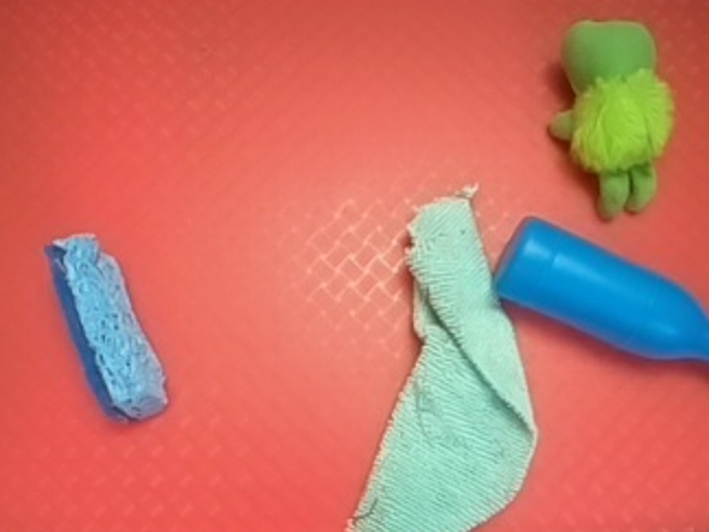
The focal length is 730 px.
<question>Depth to the point at (681, 307), please.</question>
<answer>Somewhere near 26.7 centimetres.</answer>
<question>Where in the image do you see the animal, and how far from the camera (in cm)?</question>
<answer>(615, 117), 28.4 centimetres</answer>
<question>Quick one: depth of the point at (283, 73)?</question>
<answer>About 31.5 centimetres.</answer>
<question>Where in the image do you see a bottle, and how far from the camera (in cm)?</question>
<answer>(624, 298), 26.6 centimetres</answer>
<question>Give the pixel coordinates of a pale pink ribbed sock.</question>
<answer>I can't see the pale pink ribbed sock here.</answer>
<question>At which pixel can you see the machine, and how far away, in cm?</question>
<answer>I can't spot any machine.</answer>
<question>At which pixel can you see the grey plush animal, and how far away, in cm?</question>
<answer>I don't see a grey plush animal.</answer>
